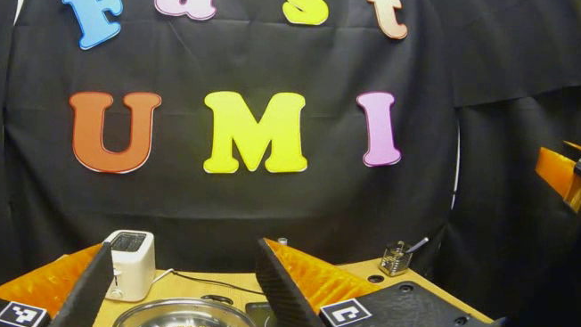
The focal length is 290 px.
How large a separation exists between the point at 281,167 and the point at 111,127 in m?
0.55

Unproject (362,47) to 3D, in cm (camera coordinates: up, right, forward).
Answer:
(46.9, 30.3, 98.6)

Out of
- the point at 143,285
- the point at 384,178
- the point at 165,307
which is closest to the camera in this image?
the point at 165,307

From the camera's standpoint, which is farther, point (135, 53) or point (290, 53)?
point (290, 53)

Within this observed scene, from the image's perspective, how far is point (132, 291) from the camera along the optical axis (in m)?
0.51

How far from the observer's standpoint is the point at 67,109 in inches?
25.88

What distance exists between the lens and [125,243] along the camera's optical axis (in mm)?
573

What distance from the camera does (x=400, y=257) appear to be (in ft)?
2.40

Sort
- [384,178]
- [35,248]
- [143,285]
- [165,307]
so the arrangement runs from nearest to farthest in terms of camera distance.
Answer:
[165,307] < [143,285] < [35,248] < [384,178]

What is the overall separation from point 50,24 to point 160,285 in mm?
1033

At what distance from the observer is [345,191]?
97.9cm

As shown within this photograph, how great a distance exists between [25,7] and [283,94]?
104.0cm

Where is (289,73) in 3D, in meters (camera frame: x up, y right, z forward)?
(0.338, 0.008, 0.923)

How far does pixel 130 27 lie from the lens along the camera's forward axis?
0.72 meters

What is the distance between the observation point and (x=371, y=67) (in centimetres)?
100.4

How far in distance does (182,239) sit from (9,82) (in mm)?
849

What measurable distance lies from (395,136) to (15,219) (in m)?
1.37

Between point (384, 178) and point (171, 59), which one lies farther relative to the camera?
point (384, 178)

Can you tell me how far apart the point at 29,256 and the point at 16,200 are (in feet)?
0.76

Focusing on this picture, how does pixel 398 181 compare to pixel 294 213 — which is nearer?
pixel 294 213

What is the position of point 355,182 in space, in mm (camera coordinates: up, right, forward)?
(-78, 234, 990)

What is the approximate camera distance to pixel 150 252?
2.020 ft

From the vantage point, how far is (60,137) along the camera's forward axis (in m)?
0.65
